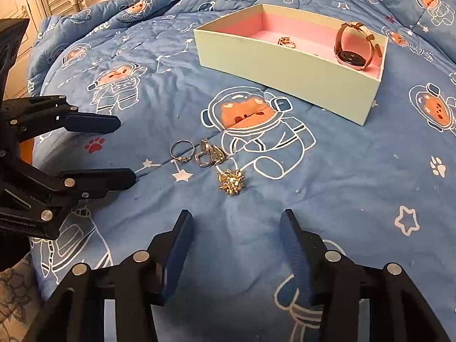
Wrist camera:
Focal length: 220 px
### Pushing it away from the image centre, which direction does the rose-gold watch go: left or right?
right

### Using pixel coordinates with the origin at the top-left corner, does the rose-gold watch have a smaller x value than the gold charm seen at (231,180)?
no

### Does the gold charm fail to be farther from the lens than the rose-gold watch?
yes

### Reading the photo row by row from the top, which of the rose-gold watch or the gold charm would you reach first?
the rose-gold watch

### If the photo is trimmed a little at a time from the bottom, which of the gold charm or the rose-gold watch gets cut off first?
the gold charm

